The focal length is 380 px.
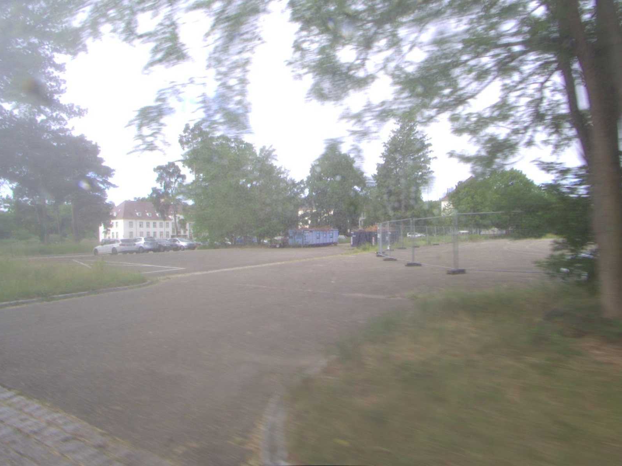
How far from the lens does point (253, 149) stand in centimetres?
291

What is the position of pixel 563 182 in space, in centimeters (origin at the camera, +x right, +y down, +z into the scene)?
(382, -73, 568)

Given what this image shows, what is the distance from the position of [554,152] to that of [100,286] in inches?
479

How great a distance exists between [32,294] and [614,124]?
12.1 meters

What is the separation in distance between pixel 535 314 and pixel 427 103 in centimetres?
463

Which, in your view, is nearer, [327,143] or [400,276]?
[327,143]

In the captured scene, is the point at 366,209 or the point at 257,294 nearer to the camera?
the point at 366,209

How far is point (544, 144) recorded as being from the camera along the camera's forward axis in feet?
25.0

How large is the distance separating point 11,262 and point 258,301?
839 centimetres

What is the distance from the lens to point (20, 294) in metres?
9.75

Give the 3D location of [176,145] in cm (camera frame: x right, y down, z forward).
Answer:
(-128, -80, 368)

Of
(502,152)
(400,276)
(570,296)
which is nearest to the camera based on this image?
(570,296)

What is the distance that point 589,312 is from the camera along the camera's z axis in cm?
414

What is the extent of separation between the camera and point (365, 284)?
1108cm

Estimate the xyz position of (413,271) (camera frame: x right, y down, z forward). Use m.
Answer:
(3.86, 1.39, 14.25)

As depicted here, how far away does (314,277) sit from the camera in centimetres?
1288

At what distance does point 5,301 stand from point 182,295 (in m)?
4.16

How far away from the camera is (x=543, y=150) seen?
727 cm

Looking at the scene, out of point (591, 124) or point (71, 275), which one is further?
point (71, 275)

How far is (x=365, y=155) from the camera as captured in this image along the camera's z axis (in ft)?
14.7

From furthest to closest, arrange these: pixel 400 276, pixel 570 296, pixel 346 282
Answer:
pixel 400 276 > pixel 346 282 > pixel 570 296

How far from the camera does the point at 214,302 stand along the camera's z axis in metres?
8.44

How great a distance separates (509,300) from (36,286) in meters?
11.5
